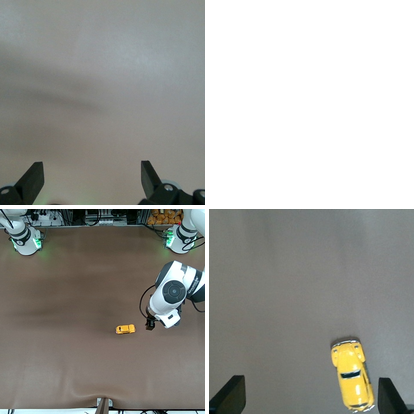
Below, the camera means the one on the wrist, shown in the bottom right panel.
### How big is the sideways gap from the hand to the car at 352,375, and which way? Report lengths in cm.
Should be 4.6 cm to the right.

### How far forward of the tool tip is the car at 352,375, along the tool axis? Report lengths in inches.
The car at 352,375: 5.8 in.

